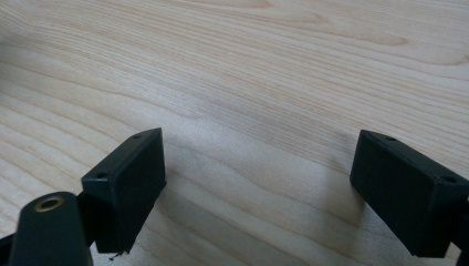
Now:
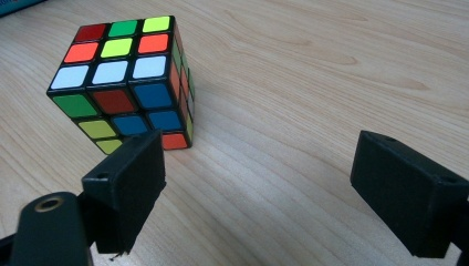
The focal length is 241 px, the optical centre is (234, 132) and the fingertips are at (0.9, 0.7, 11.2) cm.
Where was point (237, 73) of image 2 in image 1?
[54, 18]
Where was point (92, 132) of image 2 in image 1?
out of view
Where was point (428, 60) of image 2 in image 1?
out of view
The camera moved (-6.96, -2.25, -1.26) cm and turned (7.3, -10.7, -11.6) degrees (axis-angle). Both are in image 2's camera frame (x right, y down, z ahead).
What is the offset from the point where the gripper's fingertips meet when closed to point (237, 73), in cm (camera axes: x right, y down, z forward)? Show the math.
Same point in image 1: (54, 18)
Lens distortion: small
Corrected for the turn = (54, 18) rotated by (-7.3, 10.7, 11.6) degrees = (142, 38)
Parallax in x = 142 - 237 = -95 px
Pixels from centre = 142 - 234 = -92 px
Depth = (focal length * move right - pixels from centre * move ahead) / parallax = (241 * (-6.96) - (-92) * (-1.26)) / (-95) = (-1677.36 - 115.92) / (-95) = -1793.28 / (-95) = 18.9 cm
Right of the camera = (x - centre x) * depth / focal length = (237 - 234) * 18.9 / 241 = 0.2 cm
Down from the camera = (y - centre y) * depth / focal length = (73 - 132) * 18.9 / 241 = -4.6 cm
From the fingertips = (right, down, depth) - fingertips = (0.2, -4.6, 18.9) - (0.9, 0.7, 11.2) = (-0.7, -5.3, 7.7) cm
Is that point where the fingertips would close? no
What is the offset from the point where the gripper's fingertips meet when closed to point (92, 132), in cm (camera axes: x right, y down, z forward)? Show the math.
Same point in image 1: out of view, so can't triangulate
Depth ~ 12.8 cm
Right of the camera = (x - centre x) * depth / focal length = (92 - 234) * 12.8 / 241 = -7.5 cm
Down from the camera = (y - centre y) * depth / focal length = (132 - 132) * 12.8 / 241 = 0.0 cm
From the fingertips = (right, down, depth) - fingertips = (-7.5, 0.0, 12.8) - (0.9, 0.7, 11.2) = (-8.4, -0.7, 1.6) cm
Is that point where the fingertips would close? no
